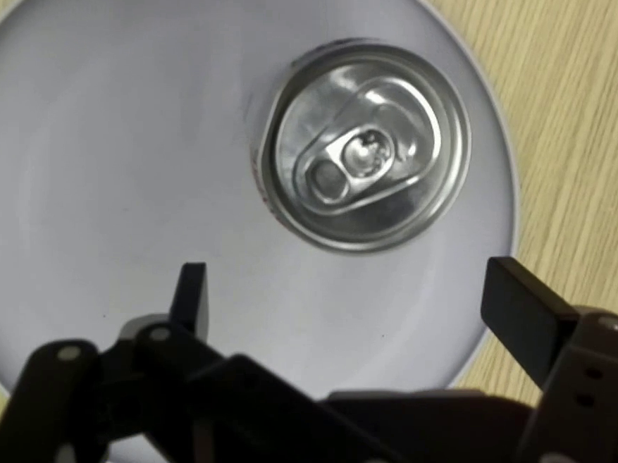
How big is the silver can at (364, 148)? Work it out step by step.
Physical size ~ 5.4 cm
Opposite edges: (333, 249), (396, 48)
Size in pixels = sqrt((396 - 333)**2 + (249 - 48)**2) = 211 px
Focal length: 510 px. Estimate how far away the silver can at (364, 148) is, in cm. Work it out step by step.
Depth = focal length * physical size / size in pixels = 510 * 5.4 / 211 = 13.1 cm
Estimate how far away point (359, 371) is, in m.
0.266
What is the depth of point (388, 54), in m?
0.127
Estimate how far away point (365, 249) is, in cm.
13.9
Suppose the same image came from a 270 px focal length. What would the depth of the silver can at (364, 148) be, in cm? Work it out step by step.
Depth = focal length * physical size / size in pixels = 270 * 5.4 / 211 = 6.9 cm
